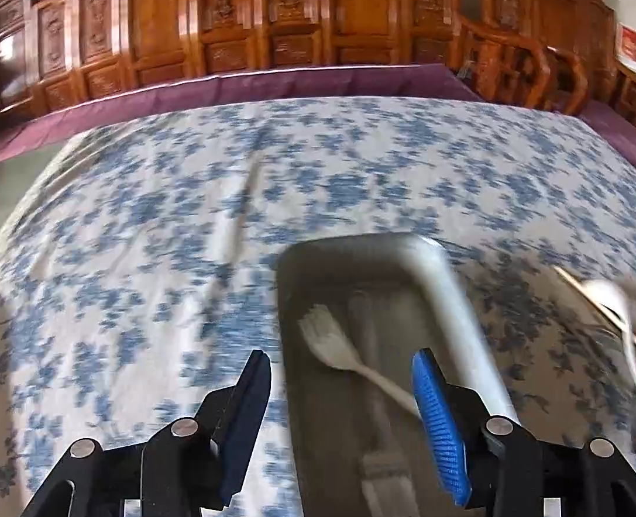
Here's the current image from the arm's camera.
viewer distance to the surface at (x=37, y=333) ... 10.3 inches
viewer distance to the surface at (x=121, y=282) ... 12.0 inches
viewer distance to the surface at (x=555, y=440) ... 7.6 inches
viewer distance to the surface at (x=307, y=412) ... 8.8 inches
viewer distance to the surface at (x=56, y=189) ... 16.8 inches
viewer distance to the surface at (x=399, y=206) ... 14.7 inches
